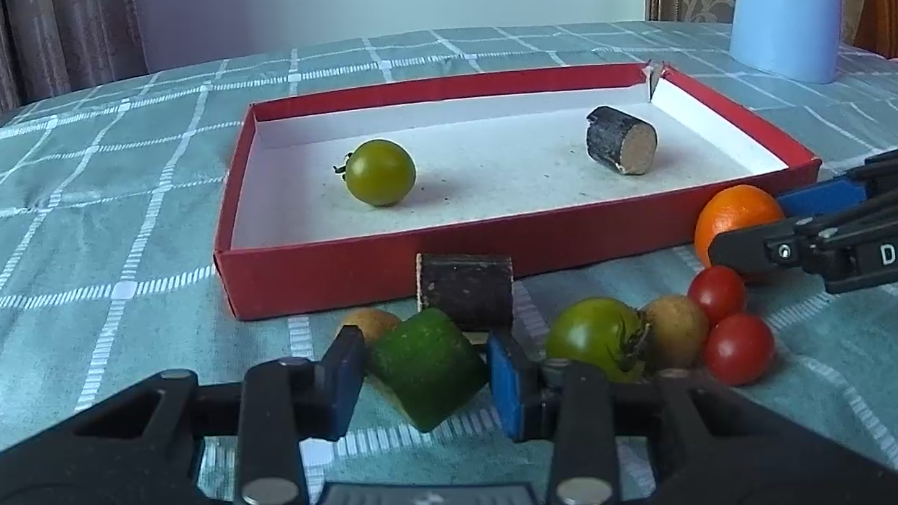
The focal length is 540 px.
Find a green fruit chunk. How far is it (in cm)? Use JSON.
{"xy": [425, 367], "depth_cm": 14.0}
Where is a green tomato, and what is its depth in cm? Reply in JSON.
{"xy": [377, 173], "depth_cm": 27.1}
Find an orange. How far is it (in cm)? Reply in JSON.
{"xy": [745, 205], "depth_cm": 20.7}
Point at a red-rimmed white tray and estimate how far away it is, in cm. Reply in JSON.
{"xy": [509, 179], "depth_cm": 31.0}
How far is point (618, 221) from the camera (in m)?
0.22
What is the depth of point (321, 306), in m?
0.21
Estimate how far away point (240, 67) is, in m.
0.60
